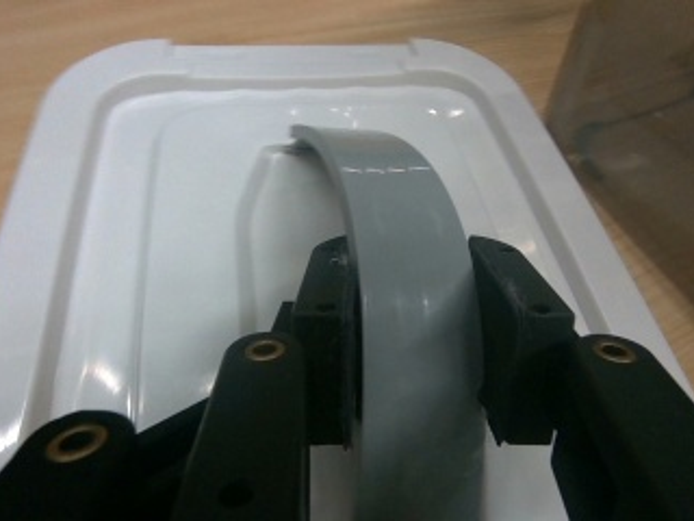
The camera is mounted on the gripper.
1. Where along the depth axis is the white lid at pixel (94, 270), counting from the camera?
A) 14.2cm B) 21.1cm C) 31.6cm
A)
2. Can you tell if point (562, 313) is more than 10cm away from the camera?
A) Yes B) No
B)
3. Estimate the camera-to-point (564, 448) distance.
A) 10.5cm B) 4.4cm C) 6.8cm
C)
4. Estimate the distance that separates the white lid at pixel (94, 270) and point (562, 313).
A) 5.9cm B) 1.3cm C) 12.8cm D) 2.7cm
C)
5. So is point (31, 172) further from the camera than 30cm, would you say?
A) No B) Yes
A)
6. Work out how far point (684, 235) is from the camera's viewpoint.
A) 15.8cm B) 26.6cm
A)
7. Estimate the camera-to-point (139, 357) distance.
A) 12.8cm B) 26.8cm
A)
